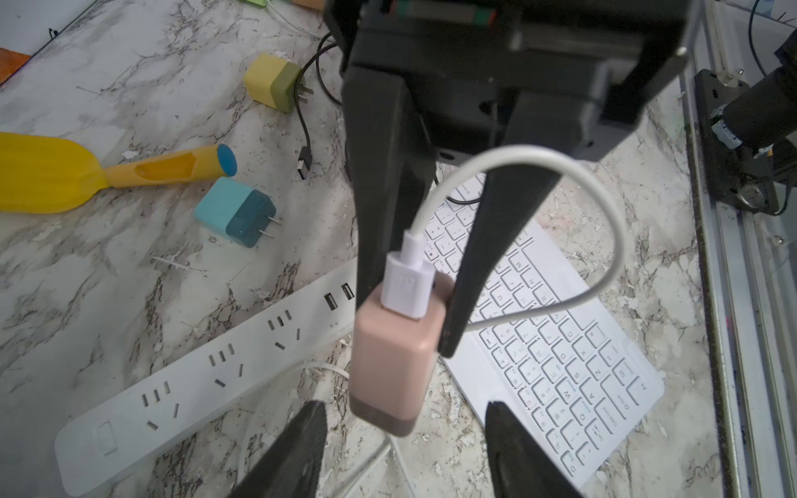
The power strip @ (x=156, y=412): lateral and vertical shift needed to align the TCP? Roughly is fine. Don't use digits.
Left sixteen centimetres, down eight centimetres
How far is the power strip beyond where the jaws currently end, along the gripper axis? Roughly is fine. Don't use digits.
Five centimetres
